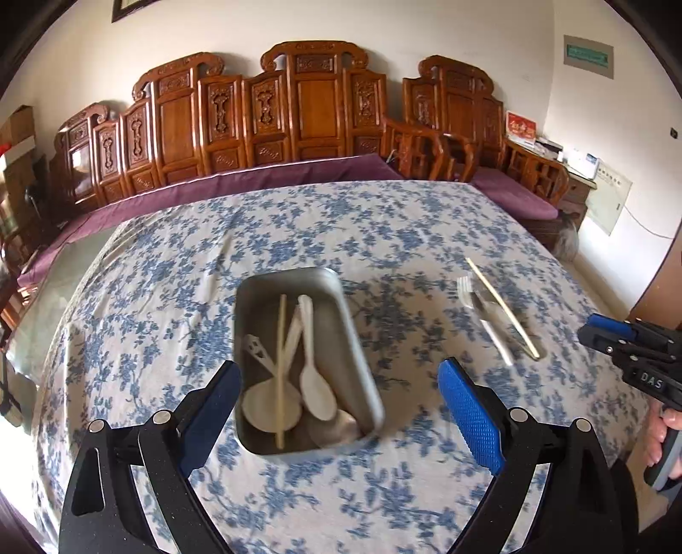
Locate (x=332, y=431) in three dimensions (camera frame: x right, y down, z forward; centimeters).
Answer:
(-0.8, 13.3, 22.2)

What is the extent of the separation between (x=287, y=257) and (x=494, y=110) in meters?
1.62

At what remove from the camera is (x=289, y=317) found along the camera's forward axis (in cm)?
30.9

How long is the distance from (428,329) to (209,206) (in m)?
0.56

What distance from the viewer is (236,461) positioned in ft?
0.65

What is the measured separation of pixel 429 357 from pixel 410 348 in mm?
26

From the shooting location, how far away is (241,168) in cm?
110.8

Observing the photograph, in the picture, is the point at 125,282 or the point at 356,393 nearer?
the point at 356,393

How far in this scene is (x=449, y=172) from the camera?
89.1cm

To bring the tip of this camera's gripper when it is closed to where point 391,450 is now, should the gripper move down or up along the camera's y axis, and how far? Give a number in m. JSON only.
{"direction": "down", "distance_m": 0.119}

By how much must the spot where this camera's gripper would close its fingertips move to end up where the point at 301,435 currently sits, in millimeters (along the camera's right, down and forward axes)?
(-38, 105, 91)

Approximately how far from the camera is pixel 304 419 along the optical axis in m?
0.23

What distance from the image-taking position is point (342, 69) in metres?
0.93

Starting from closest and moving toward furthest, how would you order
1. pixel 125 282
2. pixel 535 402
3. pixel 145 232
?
pixel 535 402, pixel 125 282, pixel 145 232

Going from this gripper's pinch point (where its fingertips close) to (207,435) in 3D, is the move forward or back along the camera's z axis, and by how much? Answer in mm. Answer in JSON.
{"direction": "back", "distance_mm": 55}

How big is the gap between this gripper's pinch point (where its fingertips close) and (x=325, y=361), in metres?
0.16

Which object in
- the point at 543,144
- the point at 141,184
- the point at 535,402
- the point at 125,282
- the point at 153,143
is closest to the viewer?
the point at 535,402

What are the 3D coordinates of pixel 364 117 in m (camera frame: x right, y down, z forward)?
(0.116, -0.852, 1.088)

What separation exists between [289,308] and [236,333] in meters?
0.08

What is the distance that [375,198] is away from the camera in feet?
1.92

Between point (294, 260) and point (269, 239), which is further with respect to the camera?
point (269, 239)

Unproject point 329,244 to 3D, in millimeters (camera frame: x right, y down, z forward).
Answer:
(-20, -79, 447)

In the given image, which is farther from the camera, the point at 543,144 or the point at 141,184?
the point at 543,144

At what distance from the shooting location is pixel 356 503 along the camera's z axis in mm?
176

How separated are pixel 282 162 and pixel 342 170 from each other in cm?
33.5

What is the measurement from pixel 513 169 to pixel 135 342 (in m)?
1.81

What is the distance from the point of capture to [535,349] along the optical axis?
28.3cm
